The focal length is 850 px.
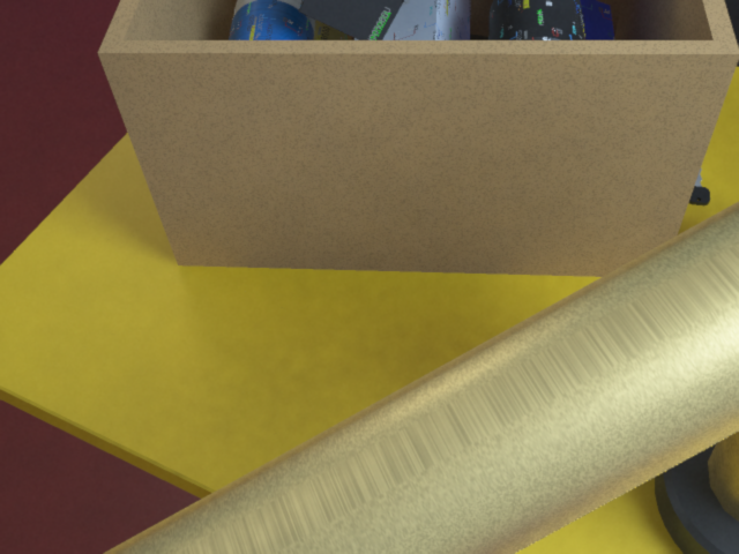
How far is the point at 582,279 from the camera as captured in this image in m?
0.69

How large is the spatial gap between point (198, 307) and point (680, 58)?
0.41 m

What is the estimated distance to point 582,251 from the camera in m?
0.66

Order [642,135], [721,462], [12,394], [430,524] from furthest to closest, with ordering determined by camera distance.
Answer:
[12,394], [642,135], [721,462], [430,524]

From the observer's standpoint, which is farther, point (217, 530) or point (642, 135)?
point (642, 135)

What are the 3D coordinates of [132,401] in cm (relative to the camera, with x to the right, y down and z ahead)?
(-17.9, 9.4, 64.1)

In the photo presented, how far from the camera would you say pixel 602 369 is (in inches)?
11.60

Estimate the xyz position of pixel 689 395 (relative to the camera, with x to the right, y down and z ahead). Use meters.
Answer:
(0.111, 0.041, 0.293)

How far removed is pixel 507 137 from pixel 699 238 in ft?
0.90

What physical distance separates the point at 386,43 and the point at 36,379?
1.223 ft

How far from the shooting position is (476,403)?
0.30m

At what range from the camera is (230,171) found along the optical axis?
62.5 cm

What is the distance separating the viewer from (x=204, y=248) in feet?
2.29

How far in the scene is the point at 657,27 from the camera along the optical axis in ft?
2.18

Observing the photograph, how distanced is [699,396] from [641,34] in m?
0.51

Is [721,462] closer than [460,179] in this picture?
Yes

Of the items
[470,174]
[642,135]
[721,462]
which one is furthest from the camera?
[470,174]

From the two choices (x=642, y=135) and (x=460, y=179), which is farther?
(x=460, y=179)

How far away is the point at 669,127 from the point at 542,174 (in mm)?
90

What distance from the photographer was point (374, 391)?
0.63m

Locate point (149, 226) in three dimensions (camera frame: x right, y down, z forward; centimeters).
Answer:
(-19.4, -4.4, 75.0)

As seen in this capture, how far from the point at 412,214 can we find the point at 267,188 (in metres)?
0.11

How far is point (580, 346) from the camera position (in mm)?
301
